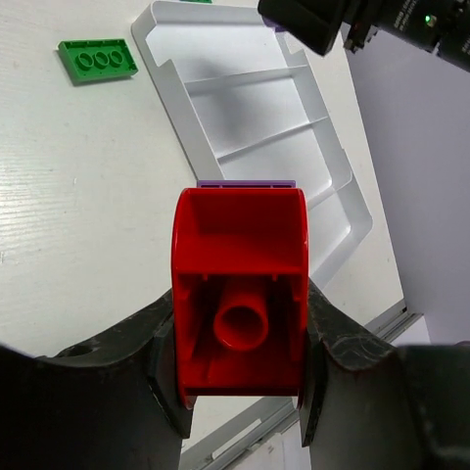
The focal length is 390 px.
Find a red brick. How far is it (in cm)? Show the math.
Pixel: (239, 295)
Edges: (239, 187), (239, 395)
Size in pixels = 395 - 187 = 208 px
True size ≈ 5.6 cm
Depth = focal length · true size / size in pixels = 390 · 5.6 / 208 = 10.5 cm
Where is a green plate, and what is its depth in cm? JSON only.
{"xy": [99, 59], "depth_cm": 34.7}
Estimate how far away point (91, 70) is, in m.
0.339
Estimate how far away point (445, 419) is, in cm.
3.1
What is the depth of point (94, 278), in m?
0.316
